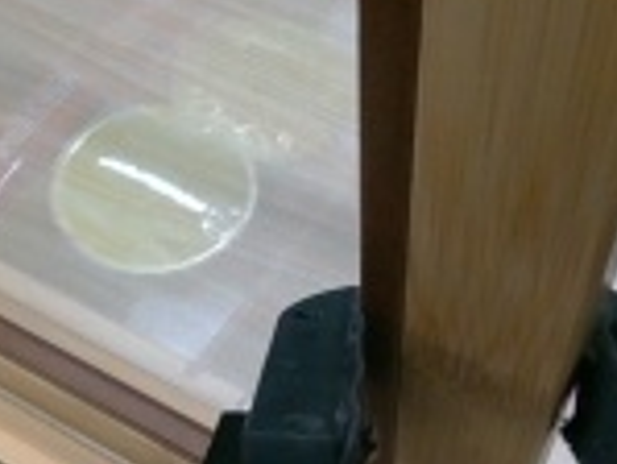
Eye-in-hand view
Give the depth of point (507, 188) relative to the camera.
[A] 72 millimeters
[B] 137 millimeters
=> [A] 72 millimeters
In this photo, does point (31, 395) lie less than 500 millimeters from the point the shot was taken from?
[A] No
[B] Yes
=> [B] Yes
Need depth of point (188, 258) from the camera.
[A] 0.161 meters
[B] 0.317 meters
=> [B] 0.317 meters
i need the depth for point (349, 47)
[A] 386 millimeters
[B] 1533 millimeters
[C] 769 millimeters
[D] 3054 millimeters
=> [A] 386 millimeters
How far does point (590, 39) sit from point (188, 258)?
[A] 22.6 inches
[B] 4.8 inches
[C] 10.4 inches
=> [C] 10.4 inches
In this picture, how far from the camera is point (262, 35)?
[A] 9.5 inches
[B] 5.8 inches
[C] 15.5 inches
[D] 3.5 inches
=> [C] 15.5 inches
